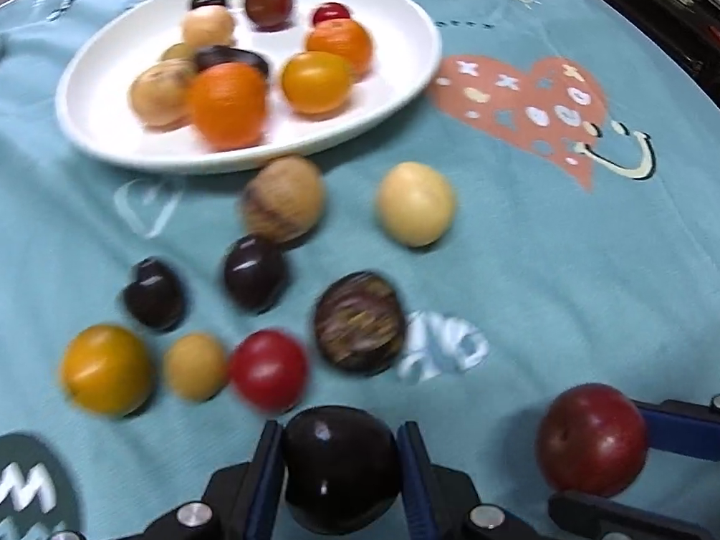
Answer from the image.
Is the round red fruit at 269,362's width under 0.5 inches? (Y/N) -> N
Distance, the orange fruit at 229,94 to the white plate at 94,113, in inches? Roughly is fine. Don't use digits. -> Four inches
